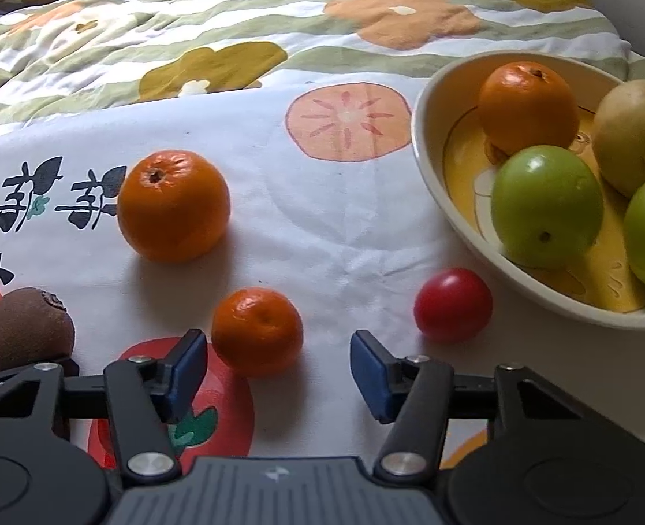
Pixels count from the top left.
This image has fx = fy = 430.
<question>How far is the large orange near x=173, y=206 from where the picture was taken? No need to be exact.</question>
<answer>188 millimeters.</answer>
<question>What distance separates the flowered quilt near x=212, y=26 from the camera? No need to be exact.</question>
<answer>725 millimeters.</answer>
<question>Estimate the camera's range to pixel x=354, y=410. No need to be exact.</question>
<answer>170 millimeters.</answer>
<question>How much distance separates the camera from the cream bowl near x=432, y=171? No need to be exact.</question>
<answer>189 millimeters.</answer>
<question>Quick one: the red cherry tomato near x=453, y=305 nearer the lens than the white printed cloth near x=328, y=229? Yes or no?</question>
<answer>Yes.</answer>
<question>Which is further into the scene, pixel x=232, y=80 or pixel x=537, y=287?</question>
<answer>Pixel x=232, y=80.</answer>
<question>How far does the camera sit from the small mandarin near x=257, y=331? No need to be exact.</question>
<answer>163 millimeters.</answer>
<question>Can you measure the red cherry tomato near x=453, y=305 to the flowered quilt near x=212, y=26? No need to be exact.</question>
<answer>773 millimeters.</answer>
